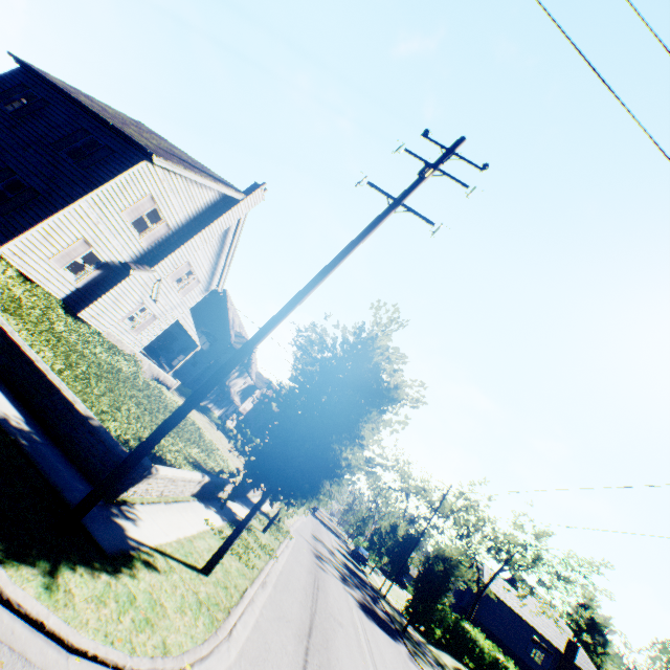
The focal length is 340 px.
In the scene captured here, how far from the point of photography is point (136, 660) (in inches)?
158

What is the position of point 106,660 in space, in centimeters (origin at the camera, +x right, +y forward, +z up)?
(-256, 375, -364)

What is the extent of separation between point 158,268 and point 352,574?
27.7 metres

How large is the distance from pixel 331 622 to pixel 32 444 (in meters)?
11.3

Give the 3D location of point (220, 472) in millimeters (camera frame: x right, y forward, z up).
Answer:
(-2594, 7582, -3116)

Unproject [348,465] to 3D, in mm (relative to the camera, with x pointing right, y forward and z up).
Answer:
(294, 7516, -2924)

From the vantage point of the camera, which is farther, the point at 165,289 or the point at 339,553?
the point at 339,553

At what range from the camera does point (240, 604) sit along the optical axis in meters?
7.33

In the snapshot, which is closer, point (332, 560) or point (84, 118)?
point (84, 118)

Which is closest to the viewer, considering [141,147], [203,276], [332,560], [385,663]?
[385,663]

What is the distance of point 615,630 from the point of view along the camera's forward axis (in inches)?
2653

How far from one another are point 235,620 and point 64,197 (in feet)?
52.2

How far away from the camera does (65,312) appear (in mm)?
15633

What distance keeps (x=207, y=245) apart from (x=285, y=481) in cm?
1752

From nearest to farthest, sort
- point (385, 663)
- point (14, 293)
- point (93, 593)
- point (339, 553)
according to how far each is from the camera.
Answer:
1. point (93, 593)
2. point (14, 293)
3. point (385, 663)
4. point (339, 553)

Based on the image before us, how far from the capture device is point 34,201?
43.8 ft

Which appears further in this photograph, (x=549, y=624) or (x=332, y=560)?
(x=549, y=624)

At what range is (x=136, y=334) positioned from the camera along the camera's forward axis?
20.5 metres

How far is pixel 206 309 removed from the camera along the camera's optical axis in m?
39.8

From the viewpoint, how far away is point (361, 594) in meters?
22.8

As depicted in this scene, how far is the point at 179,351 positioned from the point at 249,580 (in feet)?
107

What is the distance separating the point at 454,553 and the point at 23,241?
30.2 meters

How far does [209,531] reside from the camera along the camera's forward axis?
32.0 feet
